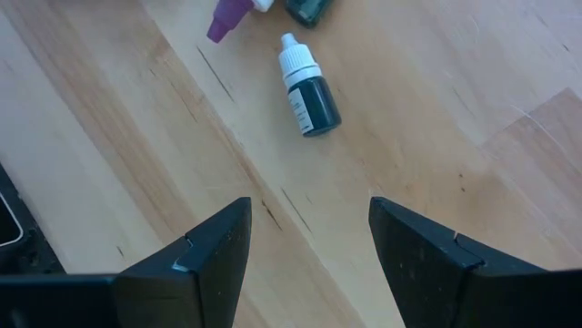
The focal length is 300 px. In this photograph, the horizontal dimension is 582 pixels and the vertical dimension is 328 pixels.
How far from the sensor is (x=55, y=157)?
0.18 metres

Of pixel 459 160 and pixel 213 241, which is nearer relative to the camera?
pixel 213 241

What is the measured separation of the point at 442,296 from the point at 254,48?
0.13 metres

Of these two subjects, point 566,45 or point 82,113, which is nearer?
point 566,45

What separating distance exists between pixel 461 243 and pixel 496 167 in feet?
0.27

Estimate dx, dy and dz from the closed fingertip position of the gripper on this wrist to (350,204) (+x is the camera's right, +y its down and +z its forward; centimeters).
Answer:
(1.9, 0.1, 3.6)

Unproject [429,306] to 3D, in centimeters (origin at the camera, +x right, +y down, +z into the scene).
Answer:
(3.4, 3.5, 7.3)

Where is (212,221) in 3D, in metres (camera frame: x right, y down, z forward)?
(-0.022, 0.016, 0.083)

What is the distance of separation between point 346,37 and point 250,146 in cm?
7.1

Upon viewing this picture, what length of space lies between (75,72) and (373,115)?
17.6 cm

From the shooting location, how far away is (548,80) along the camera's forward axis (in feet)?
0.41

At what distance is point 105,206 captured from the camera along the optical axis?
0.18m

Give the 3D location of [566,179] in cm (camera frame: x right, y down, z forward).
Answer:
(11.8, 0.7, 12.6)

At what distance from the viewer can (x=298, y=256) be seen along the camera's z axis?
0.500 feet

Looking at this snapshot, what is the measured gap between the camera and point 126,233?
174mm

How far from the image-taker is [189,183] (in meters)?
0.16

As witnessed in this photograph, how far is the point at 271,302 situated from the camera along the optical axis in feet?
0.51

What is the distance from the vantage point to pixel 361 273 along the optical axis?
14.6 centimetres

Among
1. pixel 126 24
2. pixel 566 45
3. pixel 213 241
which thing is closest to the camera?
pixel 213 241

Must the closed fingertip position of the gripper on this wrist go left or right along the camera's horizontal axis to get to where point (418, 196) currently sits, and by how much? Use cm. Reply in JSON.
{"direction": "right", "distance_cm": 5.0}

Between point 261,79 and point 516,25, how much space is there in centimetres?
11.7

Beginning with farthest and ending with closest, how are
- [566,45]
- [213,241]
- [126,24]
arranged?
[126,24] → [566,45] → [213,241]

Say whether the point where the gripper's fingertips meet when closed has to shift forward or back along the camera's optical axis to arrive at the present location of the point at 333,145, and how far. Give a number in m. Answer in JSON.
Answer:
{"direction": "forward", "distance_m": 0.037}

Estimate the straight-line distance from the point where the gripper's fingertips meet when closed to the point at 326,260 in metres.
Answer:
0.05

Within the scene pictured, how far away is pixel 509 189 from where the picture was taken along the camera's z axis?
0.13 meters

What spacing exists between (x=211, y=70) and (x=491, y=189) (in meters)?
0.15
